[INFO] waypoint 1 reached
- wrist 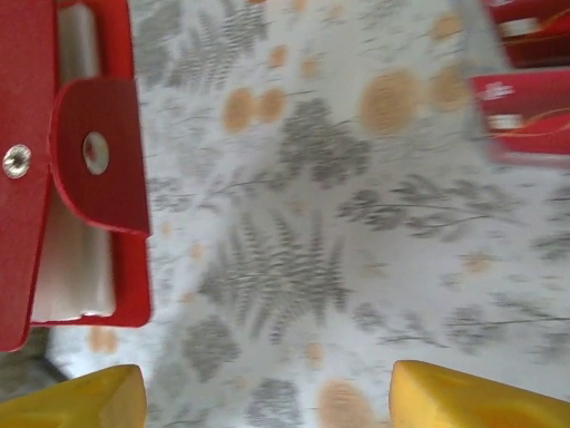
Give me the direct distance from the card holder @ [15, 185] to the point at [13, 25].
4.9 centimeters
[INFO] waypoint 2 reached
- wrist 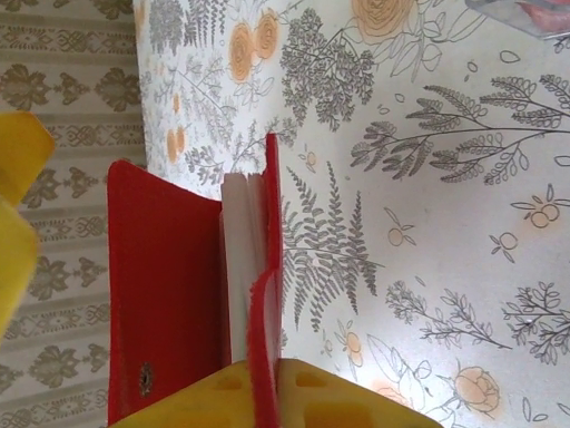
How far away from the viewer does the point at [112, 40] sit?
66.7 centimeters
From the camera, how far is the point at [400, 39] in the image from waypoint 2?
17.6 centimeters
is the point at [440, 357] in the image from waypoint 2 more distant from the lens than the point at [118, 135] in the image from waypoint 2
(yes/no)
no
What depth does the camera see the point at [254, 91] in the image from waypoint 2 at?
29.6 centimeters
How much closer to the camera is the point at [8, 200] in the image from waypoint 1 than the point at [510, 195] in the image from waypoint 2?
2.3 centimeters
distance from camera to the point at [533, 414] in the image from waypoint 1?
7.1 centimeters
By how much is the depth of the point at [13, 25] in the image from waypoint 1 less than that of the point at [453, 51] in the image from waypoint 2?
3.0 centimeters
